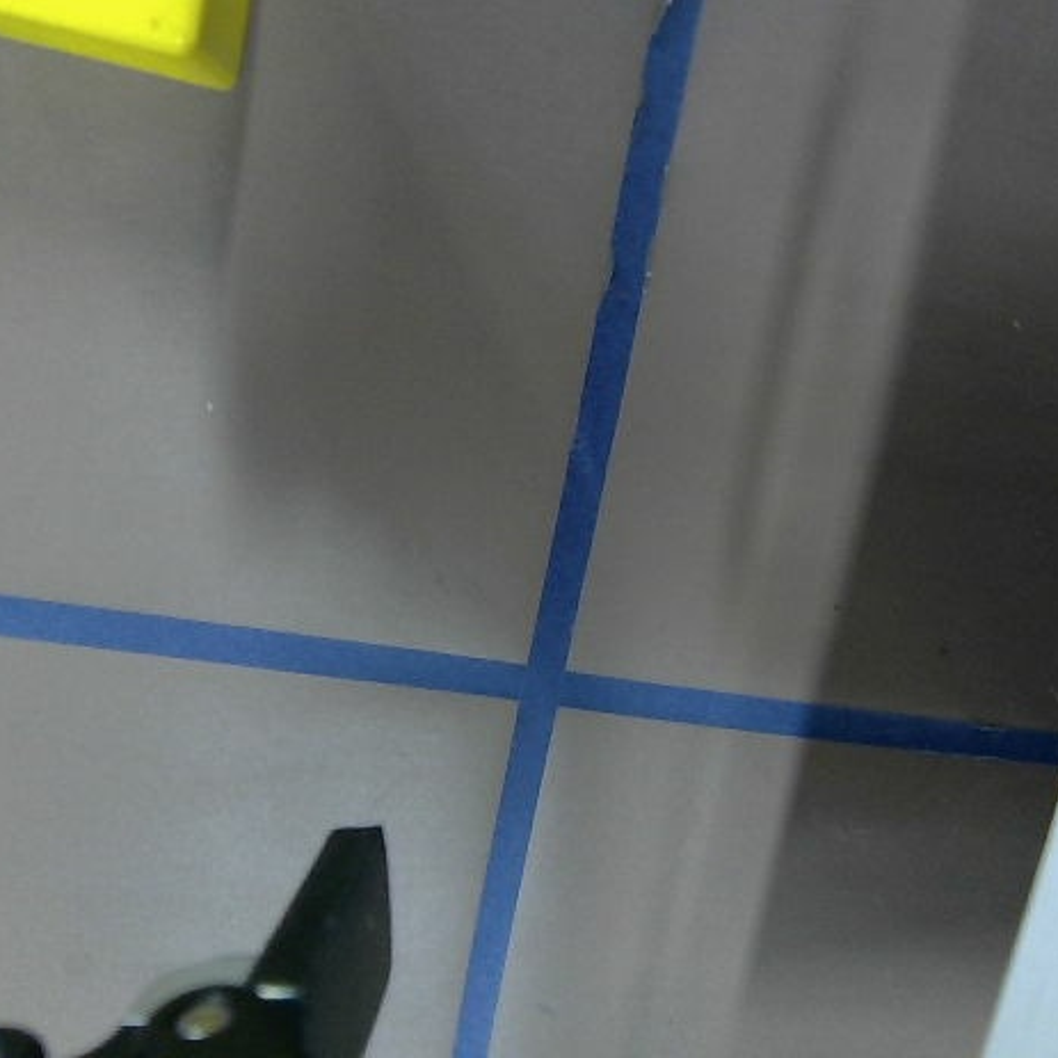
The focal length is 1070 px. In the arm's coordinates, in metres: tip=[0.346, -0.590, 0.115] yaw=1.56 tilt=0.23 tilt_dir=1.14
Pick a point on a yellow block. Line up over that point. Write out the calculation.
Yellow block: pixel (151, 17)
Spot straight below the gripper: (571, 527)
Gap right in the picture ≈ -0.073 m
Gap up in the picture ≈ 0.111 m
Picture right, in the arm's axes = (cos(yaw), sin(yaw)) = (cos(1.56), sin(1.56)) = (0.011, 1.000)
Picture up, in the arm's axes = (-sin(yaw), cos(yaw)) = (-1.000, 0.011)
Move = gap right × picture right + gap up × picture up = -0.073 × (0.011, 1.000) + 0.111 × (-1.000, 0.011) = (-0.112, -0.072) m
Target = tip + move = (0.346, -0.590) + (-0.112, -0.072) = (0.234, -0.662) m
Distance to move = √((-0.112)² + (-0.072)²) = 0.133 m
Lined up already (within 0.02 m)? 0.133 ≥ 0.02, so no
